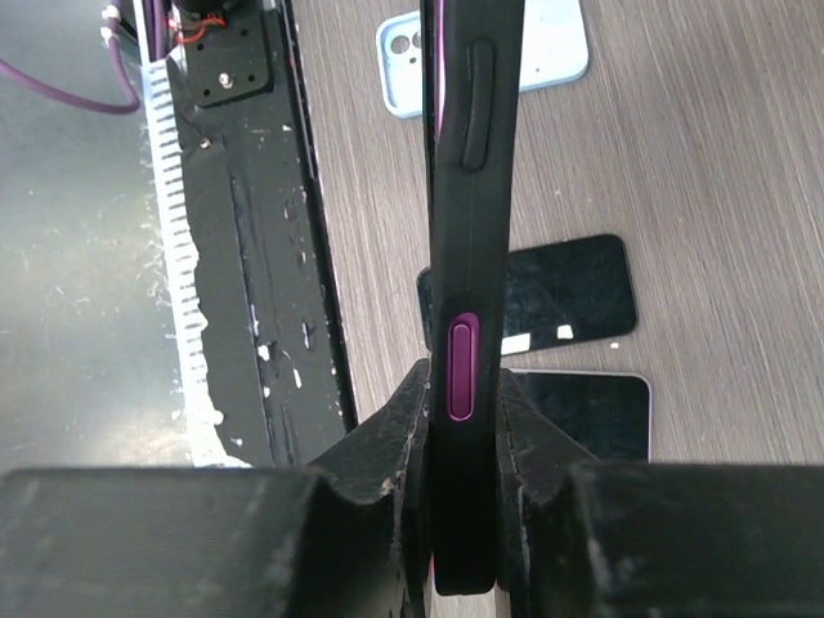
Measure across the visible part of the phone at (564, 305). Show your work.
True span ≈ 6.9 cm
Edge pixels: (554, 244), (571, 343)
Apparent span = sqrt((571 - 554)^2 + (343 - 244)^2) = 100 px
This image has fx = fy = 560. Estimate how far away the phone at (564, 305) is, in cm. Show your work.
Depth = focal length * true span / apparent span = 560 * 6.9 / 100 = 38.6 cm
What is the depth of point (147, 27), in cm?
47.0
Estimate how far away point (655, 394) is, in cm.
37.1
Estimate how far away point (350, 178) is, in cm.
42.5
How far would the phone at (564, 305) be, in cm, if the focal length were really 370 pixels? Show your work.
Depth = focal length * true span / apparent span = 370 * 6.9 / 100 = 25.5 cm
